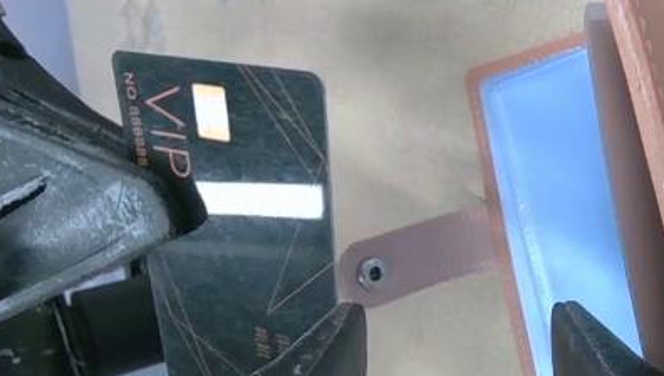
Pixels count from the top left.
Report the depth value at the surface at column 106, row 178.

6.5 in

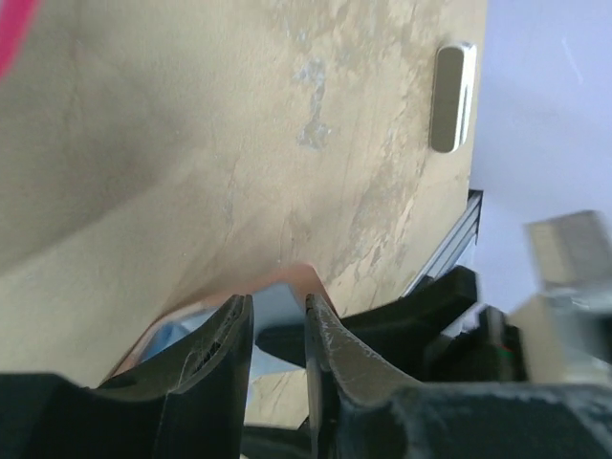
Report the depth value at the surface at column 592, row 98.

19.0 in

